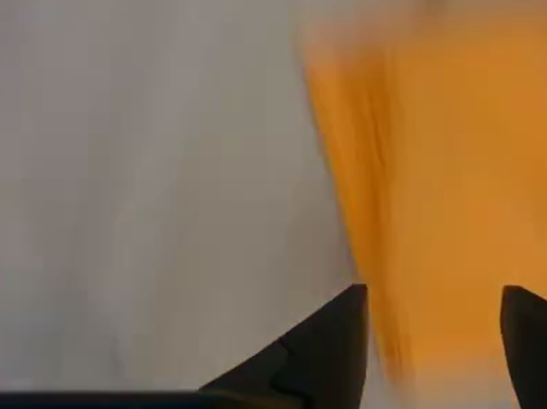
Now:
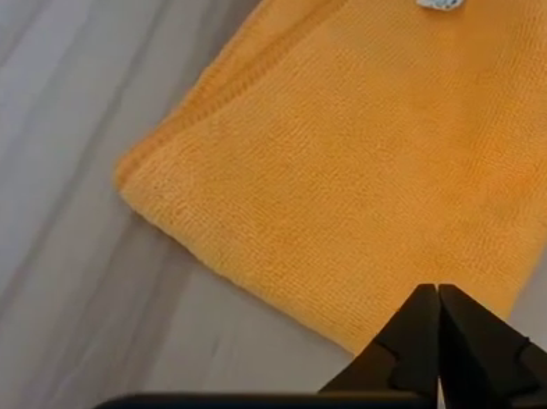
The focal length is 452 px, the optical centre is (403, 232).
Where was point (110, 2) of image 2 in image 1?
[295, 46]
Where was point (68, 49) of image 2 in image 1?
[274, 94]
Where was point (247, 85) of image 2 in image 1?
[403, 110]
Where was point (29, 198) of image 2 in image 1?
[271, 215]
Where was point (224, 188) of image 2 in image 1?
[395, 197]
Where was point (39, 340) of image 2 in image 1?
[294, 308]
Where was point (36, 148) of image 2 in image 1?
[268, 178]
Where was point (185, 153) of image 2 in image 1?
[367, 173]
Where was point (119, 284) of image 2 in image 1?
[334, 270]
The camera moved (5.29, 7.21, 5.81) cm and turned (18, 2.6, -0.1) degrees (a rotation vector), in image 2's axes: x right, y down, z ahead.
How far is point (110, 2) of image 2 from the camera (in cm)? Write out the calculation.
Match in image 1: (295, 46)
Lens distortion: small
With the camera's turn undone = (295, 46) rotated by (-18, -2.6, 0.1) degrees = (282, 196)
Parallax in y = 196 − 2 = 194 px
Pixels from centre = 196 − 232 = -36 px
Depth = (focal length × move down − pixels from centre × move ahead) ÷ parallax = (452 × 7.21 − (-36) × 5.81) ÷ 194 = (3258.92 − (-209.16)) ÷ 194 = 3468.08 ÷ 194 = 17.9 cm
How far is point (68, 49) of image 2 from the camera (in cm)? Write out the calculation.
Match in image 1: (274, 94)
Lens distortion: small
With the camera's turn undone = (274, 94) rotated by (-18, -2.6, 0.1) degrees = (258, 239)
Parallax in x = 258 − 68 = 190 px
Pixels from centre = 258 − 403 = -145 px
Depth = (focal length × move right − pixels from centre × move ahead) ÷ parallax = (452 × 5.29 − (-145) × 5.81) ÷ 190 = (2391.08 − (-842.45)) ÷ 190 = 3233.53 ÷ 190 = 17.0 cm
